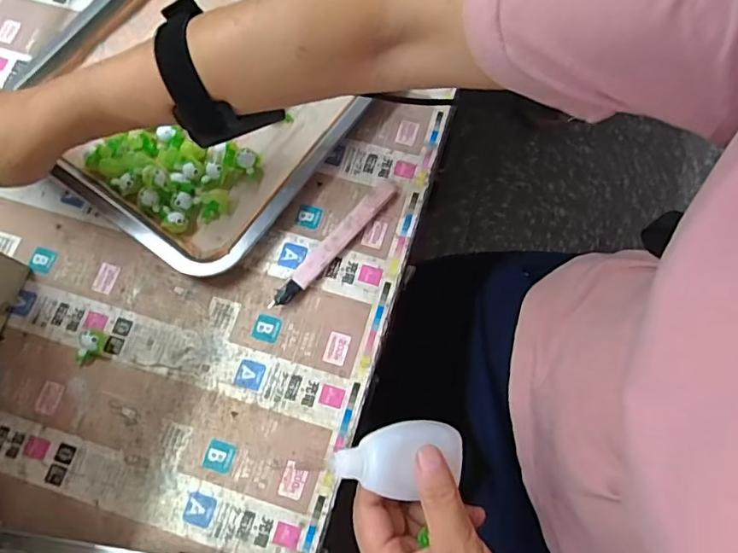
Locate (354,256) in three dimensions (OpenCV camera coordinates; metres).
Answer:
(-0.011, -0.016, 0.419)

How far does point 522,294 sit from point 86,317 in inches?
14.43

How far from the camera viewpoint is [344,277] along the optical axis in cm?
41.4

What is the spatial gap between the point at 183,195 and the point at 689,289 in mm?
349

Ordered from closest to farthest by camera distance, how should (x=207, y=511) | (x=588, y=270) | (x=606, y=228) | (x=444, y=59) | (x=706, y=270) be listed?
1. (x=706, y=270)
2. (x=444, y=59)
3. (x=207, y=511)
4. (x=588, y=270)
5. (x=606, y=228)

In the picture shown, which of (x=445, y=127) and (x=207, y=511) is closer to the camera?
(x=207, y=511)

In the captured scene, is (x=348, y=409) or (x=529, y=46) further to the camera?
(x=348, y=409)

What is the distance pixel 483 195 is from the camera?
115.3 centimetres

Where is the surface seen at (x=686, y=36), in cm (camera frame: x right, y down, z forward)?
(13.3, -10.0, 22.5)

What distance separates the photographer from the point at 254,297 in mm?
413

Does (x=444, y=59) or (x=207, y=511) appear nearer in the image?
(x=444, y=59)

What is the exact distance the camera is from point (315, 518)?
1.190ft

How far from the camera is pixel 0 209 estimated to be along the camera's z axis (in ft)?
1.438

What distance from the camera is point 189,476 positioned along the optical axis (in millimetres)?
373

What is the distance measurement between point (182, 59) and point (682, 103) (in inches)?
10.60

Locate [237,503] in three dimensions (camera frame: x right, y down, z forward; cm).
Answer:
(-8.9, 15.5, 36.7)

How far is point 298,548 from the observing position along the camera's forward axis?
1.172ft

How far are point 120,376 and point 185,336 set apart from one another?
0.054 m

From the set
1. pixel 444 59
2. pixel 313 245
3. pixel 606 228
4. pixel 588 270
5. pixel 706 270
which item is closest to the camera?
pixel 706 270

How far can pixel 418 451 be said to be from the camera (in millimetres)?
310

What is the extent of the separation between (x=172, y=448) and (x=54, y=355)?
4.62 inches

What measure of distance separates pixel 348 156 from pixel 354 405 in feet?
0.667

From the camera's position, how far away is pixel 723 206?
0.238m
